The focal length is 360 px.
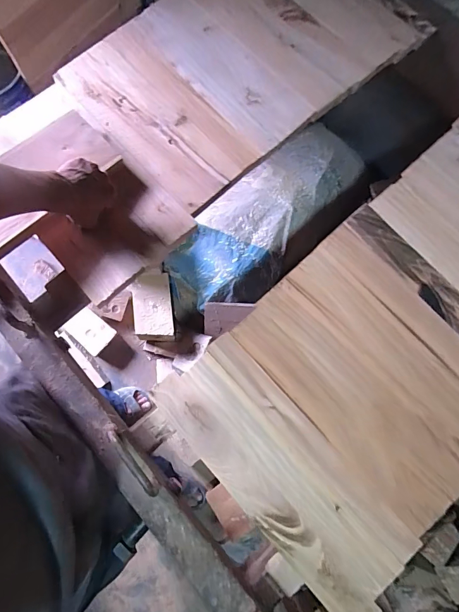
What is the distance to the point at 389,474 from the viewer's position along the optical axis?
62.1cm

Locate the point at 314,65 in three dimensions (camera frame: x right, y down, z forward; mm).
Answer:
(164, -499, 776)

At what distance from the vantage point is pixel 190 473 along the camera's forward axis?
3.950 feet

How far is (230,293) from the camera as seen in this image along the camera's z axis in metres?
1.21

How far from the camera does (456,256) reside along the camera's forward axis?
736 millimetres

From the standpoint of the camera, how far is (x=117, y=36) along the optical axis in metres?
0.77

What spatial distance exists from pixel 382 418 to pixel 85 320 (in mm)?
965

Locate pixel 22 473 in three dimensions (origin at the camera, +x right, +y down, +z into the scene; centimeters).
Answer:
(-18.4, 14.6, 29.4)

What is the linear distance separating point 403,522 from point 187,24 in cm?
103.3

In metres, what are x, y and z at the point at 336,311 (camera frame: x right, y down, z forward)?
(0.179, 0.008, 0.680)

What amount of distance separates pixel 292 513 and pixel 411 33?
99.1cm

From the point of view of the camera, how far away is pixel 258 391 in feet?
2.05

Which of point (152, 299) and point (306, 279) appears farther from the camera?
point (152, 299)

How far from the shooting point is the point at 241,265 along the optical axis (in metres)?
1.16

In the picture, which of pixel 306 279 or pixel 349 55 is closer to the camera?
pixel 306 279

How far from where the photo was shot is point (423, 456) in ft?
2.09

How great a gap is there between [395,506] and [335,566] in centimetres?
13.0

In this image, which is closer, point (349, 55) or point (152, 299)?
point (349, 55)

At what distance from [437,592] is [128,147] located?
4.903 feet

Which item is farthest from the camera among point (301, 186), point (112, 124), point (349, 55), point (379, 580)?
point (301, 186)

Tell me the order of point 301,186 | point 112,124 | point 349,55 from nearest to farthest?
point 112,124 < point 349,55 < point 301,186

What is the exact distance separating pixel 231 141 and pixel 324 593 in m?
0.79

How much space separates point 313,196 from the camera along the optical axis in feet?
3.83
